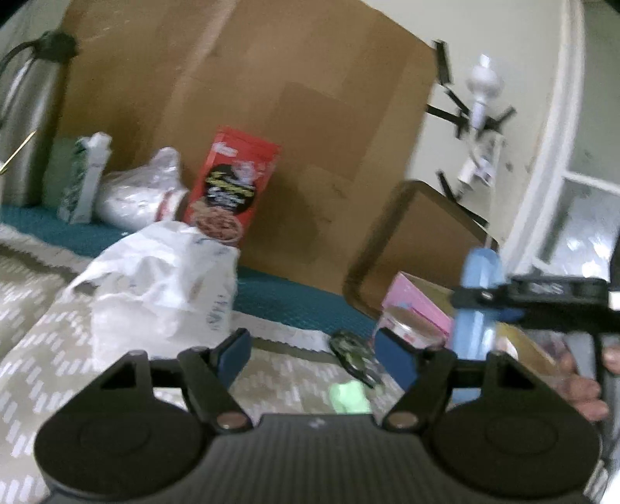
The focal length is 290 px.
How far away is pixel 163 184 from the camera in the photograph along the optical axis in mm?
360

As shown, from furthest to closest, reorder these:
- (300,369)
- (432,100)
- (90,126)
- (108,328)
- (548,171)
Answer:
(548,171)
(432,100)
(90,126)
(300,369)
(108,328)

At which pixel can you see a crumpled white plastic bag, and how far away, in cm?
(163,279), 14.7 cm

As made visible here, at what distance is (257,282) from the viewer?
39.6 centimetres

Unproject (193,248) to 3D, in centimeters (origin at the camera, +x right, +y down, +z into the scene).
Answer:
(-8.8, -1.1, 19.3)

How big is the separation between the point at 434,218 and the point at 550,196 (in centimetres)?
42.1

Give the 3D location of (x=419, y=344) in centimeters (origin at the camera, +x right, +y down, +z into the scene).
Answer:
(11.6, 9.0, 30.0)

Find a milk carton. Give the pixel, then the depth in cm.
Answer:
[87,178], 28.1 cm

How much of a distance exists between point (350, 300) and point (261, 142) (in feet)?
0.997

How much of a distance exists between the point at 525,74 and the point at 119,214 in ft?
3.206

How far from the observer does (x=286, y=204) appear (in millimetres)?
479

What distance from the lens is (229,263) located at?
0.252 metres

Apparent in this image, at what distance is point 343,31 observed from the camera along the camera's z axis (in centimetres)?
37.6

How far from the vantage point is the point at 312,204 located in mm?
491

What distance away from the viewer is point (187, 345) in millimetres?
148

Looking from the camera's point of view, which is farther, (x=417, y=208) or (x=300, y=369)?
(x=417, y=208)

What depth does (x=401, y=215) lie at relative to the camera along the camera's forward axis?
1.745ft

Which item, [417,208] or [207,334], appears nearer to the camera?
[207,334]

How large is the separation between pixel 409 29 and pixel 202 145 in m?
0.455
